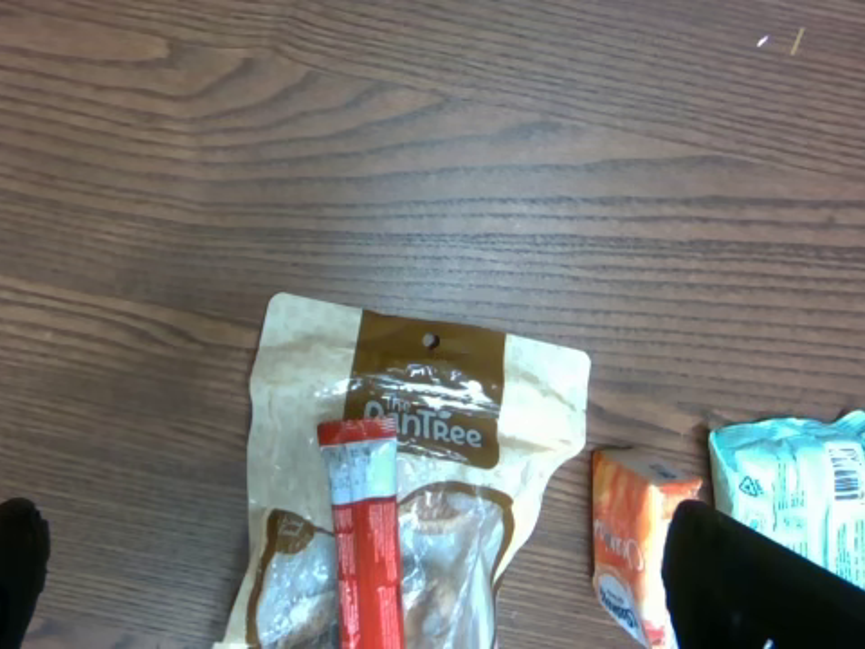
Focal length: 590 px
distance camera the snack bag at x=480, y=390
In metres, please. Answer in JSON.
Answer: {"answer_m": 0.265}
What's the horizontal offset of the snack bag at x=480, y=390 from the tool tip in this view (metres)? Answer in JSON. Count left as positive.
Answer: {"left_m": -0.060}
